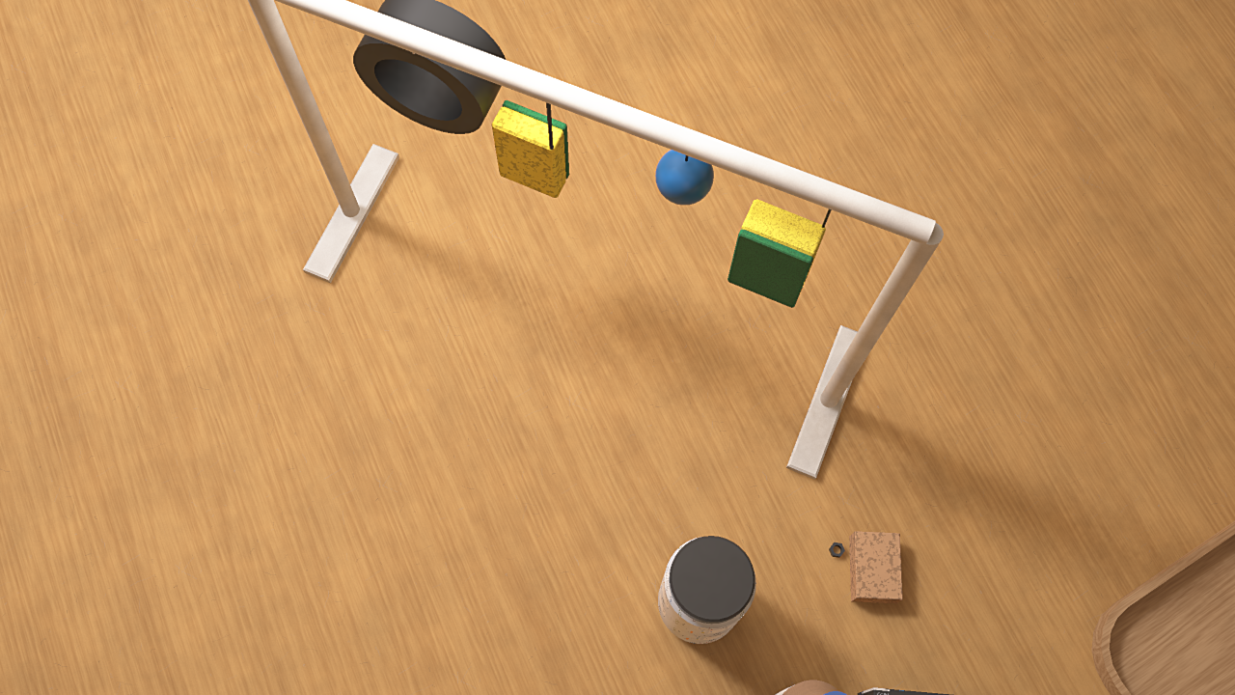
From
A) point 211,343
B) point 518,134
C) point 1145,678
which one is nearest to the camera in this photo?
point 518,134

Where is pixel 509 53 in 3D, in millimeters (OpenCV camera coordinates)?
(-120, -328, 1329)

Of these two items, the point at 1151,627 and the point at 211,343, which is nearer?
the point at 1151,627

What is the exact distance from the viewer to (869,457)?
1.18 meters

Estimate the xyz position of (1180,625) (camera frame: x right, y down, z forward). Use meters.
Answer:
(0.531, 0.262, 1.122)

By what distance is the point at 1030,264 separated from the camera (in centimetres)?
125.1

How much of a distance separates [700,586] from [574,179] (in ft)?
1.61

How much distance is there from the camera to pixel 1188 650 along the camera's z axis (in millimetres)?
1115

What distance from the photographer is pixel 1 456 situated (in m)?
1.16

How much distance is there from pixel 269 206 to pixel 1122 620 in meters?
0.95

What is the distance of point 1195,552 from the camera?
3.695 feet

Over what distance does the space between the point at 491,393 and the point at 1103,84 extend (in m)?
0.76

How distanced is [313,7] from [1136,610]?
0.91 metres

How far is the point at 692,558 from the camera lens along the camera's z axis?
0.99m

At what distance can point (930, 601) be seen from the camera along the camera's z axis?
1.13m

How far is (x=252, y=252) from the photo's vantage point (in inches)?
48.86

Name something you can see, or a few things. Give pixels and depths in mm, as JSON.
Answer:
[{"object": "jar", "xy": [706, 589], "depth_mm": 987}]
